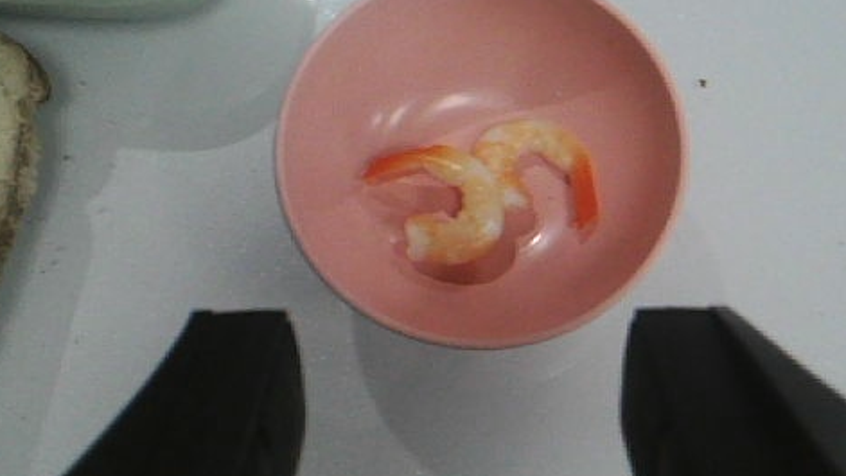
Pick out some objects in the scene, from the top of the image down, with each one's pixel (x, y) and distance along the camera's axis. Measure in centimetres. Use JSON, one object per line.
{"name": "orange shrimp", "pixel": [502, 148], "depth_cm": 33.7}
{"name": "orange shrimp", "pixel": [466, 236], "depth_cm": 31.8}

